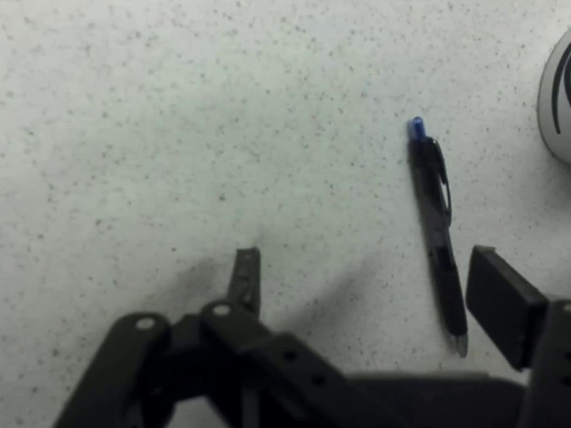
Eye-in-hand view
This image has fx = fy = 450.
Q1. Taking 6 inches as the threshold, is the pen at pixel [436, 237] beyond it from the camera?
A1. Yep

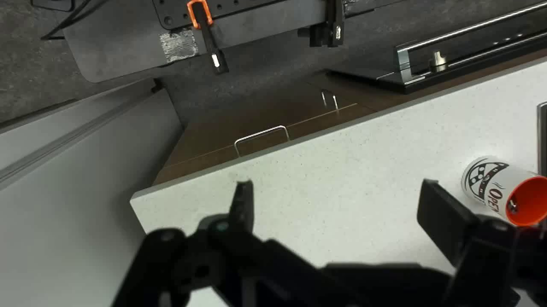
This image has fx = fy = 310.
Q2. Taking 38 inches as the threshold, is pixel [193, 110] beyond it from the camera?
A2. Yep

